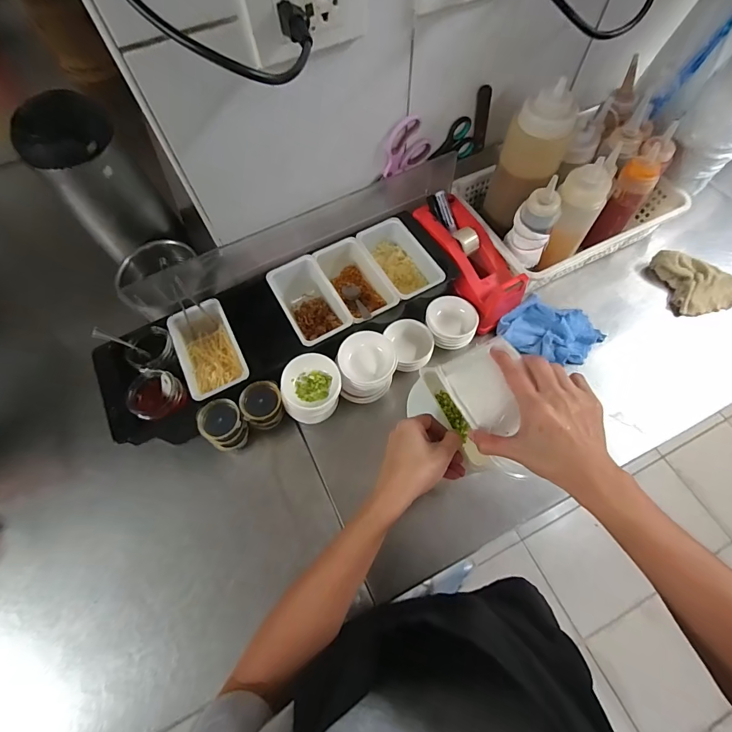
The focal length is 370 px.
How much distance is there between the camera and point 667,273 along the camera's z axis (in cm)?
60.0

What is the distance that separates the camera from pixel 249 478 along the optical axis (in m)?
0.52

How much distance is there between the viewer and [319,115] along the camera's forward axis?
0.46m

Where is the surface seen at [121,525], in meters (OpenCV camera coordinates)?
(-0.324, 0.212, 0.497)

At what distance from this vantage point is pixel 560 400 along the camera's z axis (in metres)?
0.33

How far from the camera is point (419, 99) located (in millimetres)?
493

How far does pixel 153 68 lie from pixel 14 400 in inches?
21.60

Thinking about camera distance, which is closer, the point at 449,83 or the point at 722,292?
the point at 449,83

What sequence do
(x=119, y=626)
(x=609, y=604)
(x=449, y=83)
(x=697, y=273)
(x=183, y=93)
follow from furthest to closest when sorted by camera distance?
(x=609, y=604), (x=697, y=273), (x=449, y=83), (x=119, y=626), (x=183, y=93)

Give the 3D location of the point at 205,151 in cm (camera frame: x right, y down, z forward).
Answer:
(-18.1, -24.2, 42.2)

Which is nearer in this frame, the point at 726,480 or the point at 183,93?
the point at 183,93

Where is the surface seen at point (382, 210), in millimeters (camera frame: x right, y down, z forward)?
(26, -237, 571)

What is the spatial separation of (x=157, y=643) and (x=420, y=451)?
1.234 feet

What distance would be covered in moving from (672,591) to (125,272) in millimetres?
741

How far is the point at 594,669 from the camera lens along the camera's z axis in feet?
3.51

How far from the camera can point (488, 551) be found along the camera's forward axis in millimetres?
1183

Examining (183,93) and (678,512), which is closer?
(183,93)

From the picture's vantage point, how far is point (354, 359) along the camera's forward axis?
494 millimetres

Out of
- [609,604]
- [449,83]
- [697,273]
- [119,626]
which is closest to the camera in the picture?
[119,626]

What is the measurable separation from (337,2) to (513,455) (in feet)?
1.52

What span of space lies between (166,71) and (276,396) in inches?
13.71

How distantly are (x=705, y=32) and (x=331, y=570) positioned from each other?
79.8 cm

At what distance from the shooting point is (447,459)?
14.81 inches
